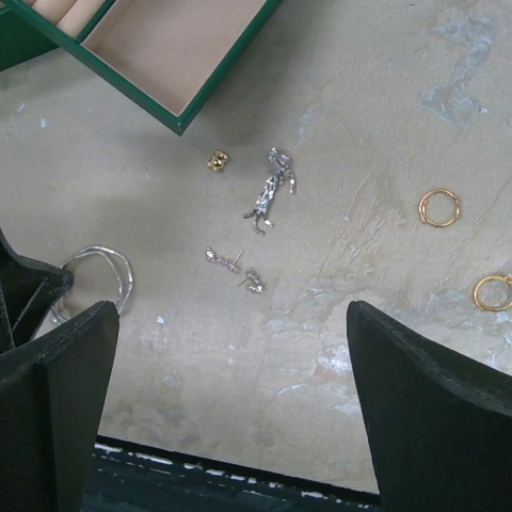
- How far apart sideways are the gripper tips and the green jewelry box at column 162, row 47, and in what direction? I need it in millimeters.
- Just about 37 mm to the left.
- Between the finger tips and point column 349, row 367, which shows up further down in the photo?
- Point column 349, row 367 is further down in the photo.
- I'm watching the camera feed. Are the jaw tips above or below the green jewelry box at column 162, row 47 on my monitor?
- In the photo, the jaw tips are below the green jewelry box at column 162, row 47.
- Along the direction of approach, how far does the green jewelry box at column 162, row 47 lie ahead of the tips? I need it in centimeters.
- The green jewelry box at column 162, row 47: 15.9 cm.
